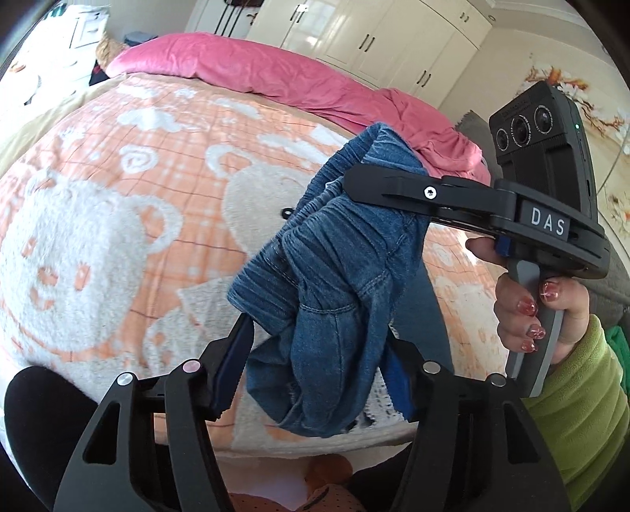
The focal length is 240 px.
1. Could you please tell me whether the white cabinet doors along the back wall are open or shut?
The white cabinet doors are shut.
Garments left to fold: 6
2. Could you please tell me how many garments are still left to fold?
6 garments
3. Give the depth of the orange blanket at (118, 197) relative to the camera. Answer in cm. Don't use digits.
twenty centimetres
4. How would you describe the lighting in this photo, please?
Bright, washed out at left
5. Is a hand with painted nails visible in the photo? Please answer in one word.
Yes
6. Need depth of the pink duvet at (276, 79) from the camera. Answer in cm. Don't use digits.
sixty-five centimetres
